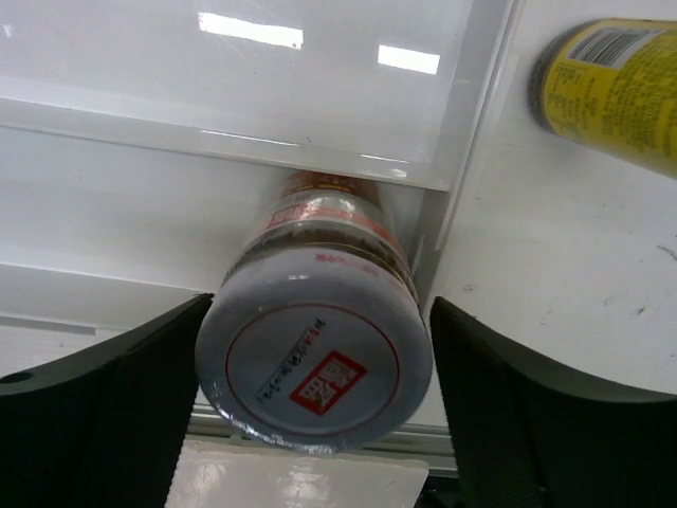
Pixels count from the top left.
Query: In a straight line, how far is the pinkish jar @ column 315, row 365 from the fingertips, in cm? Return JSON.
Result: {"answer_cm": 4.7}
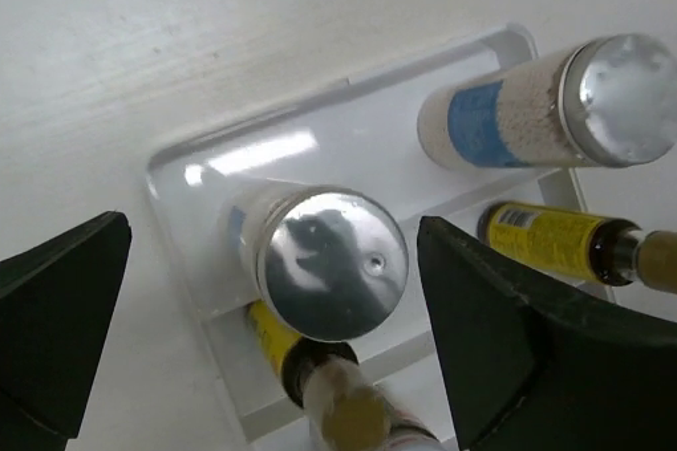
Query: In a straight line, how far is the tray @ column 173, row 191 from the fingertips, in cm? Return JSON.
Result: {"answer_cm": 19.2}
